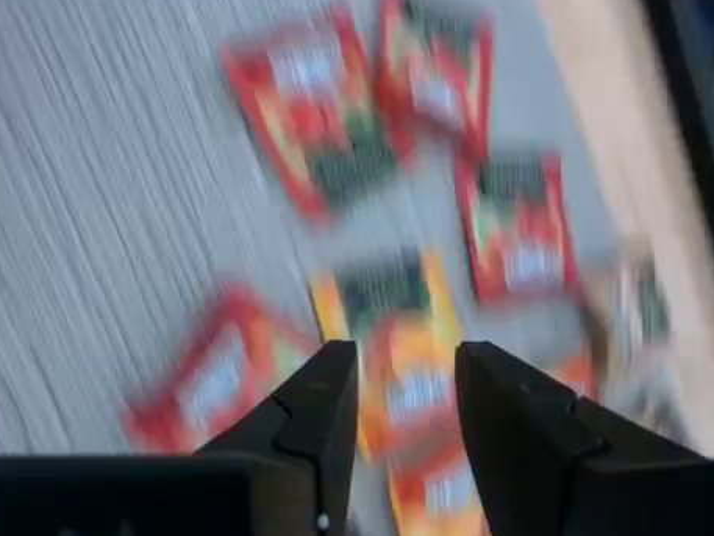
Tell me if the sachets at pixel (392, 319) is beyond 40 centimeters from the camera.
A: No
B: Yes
A: No
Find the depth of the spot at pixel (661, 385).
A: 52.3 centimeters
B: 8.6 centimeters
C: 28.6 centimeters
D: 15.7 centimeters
C: 28.6 centimeters
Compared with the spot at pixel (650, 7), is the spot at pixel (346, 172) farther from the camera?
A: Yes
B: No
B: No
